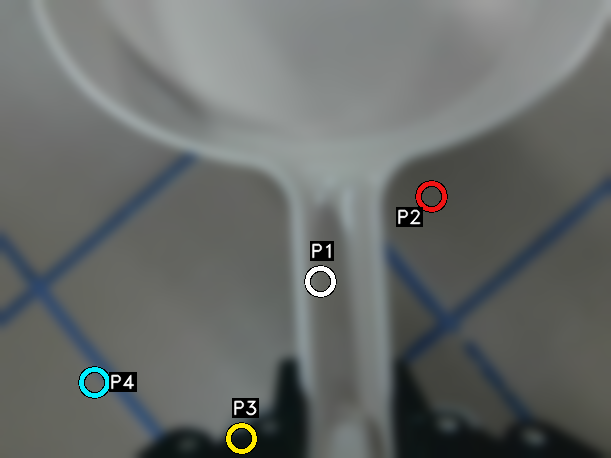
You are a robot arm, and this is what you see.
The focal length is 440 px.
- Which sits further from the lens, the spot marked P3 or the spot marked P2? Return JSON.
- {"result": "spot marked P2"}
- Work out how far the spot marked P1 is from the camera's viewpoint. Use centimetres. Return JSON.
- {"result_cm": 14.5}
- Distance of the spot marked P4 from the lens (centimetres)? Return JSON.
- {"result_cm": 36.8}
